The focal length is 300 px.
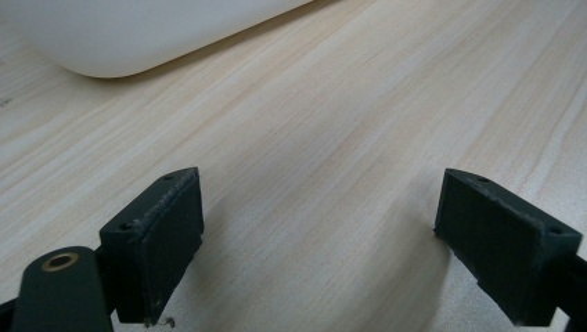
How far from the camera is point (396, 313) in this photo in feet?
0.32

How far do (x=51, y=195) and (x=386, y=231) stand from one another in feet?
0.42

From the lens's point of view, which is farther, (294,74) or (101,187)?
(294,74)

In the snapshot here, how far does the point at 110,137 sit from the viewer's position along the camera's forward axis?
129mm

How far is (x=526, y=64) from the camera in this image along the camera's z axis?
14.4 cm

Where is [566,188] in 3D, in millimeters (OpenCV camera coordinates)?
(105, 9, 114)

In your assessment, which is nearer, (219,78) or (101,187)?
(101,187)

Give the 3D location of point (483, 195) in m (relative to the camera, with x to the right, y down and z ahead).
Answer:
(0.044, 0.007, 0.069)

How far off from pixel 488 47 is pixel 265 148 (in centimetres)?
12.4

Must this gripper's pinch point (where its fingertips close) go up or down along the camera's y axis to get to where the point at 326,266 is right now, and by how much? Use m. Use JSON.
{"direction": "down", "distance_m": 0.027}

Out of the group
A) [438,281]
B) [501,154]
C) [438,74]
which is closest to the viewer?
[438,281]

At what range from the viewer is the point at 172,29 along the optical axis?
0.14 metres

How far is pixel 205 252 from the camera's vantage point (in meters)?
0.11

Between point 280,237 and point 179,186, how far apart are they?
0.147ft

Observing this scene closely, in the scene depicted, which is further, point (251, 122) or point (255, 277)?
point (251, 122)

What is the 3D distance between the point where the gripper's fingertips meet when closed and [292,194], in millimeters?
11

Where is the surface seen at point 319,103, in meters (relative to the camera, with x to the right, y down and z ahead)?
(0.011, -0.028, 0.135)

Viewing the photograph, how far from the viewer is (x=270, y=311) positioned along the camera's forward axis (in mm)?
97

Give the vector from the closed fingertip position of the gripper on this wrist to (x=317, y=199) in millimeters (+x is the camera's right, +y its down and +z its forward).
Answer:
(0, 5, 1)

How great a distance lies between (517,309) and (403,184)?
2.36 inches

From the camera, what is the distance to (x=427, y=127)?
128 mm

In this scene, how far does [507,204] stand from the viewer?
0.206 ft

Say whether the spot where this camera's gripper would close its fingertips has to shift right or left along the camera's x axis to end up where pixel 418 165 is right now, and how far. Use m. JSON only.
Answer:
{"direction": "right", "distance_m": 0.040}

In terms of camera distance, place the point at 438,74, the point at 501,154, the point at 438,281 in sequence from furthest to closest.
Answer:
1. the point at 438,74
2. the point at 501,154
3. the point at 438,281

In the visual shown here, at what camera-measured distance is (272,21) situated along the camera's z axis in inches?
6.37

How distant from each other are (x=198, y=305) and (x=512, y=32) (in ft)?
0.63

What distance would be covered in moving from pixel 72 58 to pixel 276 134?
95 mm
